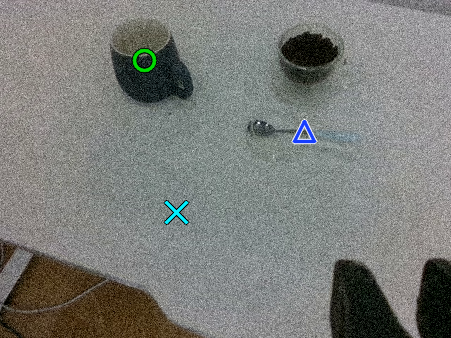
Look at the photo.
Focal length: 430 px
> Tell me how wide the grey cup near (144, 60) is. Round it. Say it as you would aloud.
nine centimetres
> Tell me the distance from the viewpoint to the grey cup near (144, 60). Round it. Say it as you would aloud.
fifty-four centimetres
